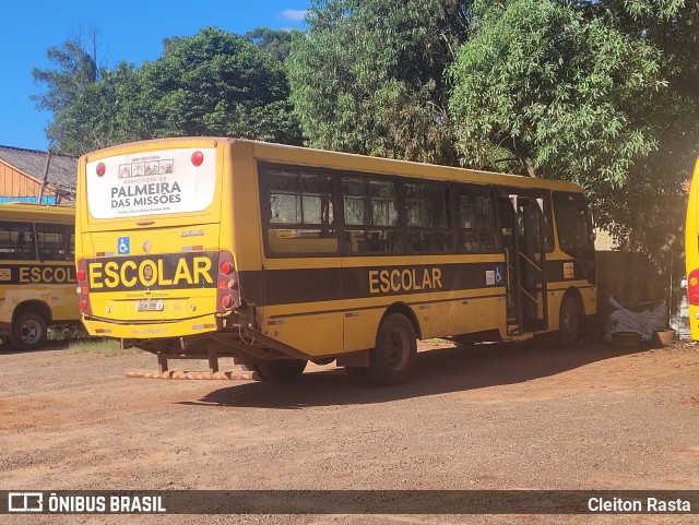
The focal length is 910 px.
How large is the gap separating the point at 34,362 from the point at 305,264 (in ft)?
25.2

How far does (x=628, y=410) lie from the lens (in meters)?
9.48

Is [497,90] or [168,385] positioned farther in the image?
[497,90]

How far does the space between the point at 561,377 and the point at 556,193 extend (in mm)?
4403

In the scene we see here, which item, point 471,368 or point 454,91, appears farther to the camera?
point 454,91

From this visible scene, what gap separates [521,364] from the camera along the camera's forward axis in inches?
556

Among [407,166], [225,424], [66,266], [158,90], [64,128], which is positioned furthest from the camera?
[64,128]

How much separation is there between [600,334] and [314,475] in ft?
38.6

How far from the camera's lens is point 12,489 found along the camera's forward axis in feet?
22.2

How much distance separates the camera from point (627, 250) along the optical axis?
1862cm

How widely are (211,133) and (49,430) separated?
2812 centimetres

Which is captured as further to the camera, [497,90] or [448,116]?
[448,116]

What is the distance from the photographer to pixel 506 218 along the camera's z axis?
14.3 meters

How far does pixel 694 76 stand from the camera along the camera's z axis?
55.1 feet

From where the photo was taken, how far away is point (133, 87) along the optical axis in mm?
42844

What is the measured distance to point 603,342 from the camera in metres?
17.0

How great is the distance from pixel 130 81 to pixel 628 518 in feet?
136

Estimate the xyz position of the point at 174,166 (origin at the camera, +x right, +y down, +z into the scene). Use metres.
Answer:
(-1.94, -1.07, 10.09)

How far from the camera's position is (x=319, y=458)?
7566mm

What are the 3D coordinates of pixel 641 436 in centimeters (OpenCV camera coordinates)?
(262, 156, 815)

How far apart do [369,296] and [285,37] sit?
60467mm

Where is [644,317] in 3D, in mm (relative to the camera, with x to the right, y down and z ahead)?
(5414, 1001, 16672)

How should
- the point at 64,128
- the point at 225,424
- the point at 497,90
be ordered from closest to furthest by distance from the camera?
the point at 225,424 → the point at 497,90 → the point at 64,128
